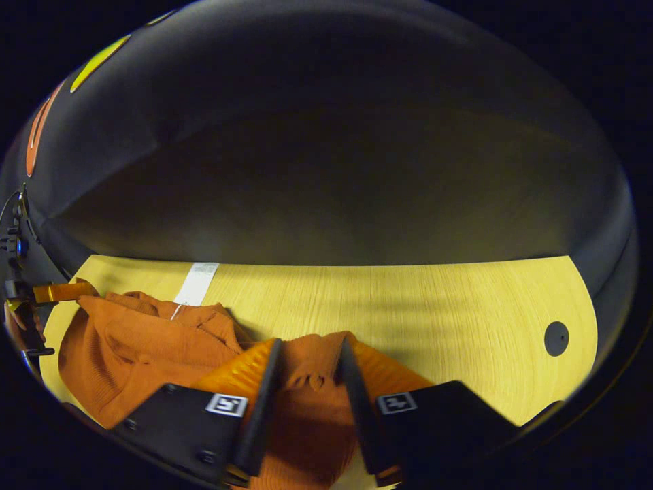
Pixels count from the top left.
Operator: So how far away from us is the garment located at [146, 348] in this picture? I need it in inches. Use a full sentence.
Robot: The camera depth at the garment located at [146, 348] is 5.8 inches.
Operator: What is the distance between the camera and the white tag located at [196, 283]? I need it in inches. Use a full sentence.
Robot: The depth of the white tag located at [196, 283] is 9.9 inches.
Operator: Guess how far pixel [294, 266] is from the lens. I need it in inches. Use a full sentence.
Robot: The distance between the lens and pixel [294, 266] is 10.4 inches.
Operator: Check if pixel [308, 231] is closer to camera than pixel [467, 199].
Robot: Nope
